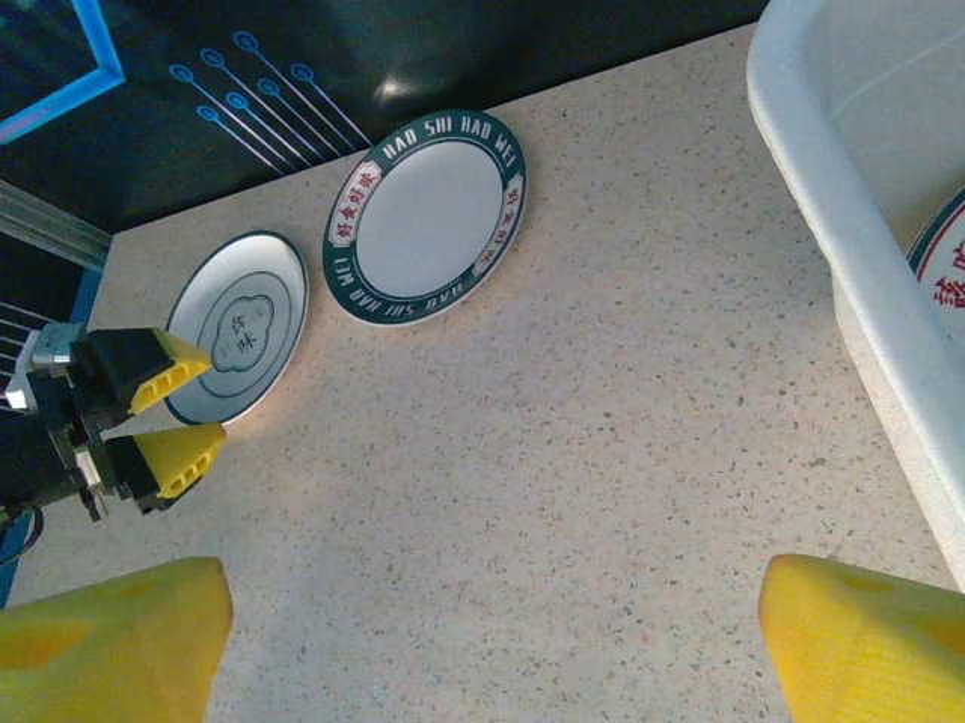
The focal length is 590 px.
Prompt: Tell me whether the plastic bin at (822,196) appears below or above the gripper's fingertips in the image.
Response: In the image, the plastic bin at (822,196) is above the gripper's fingertips.

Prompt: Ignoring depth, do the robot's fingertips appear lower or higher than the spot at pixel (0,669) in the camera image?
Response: In the camera image, the robot's fingertips appear higher than the spot at pixel (0,669).

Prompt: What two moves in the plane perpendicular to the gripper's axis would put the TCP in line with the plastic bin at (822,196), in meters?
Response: You'd move 0.081 meters to the right and 0.046 meters up.

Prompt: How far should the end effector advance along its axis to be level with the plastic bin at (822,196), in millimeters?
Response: The plastic bin at (822,196): 80 millimeters.

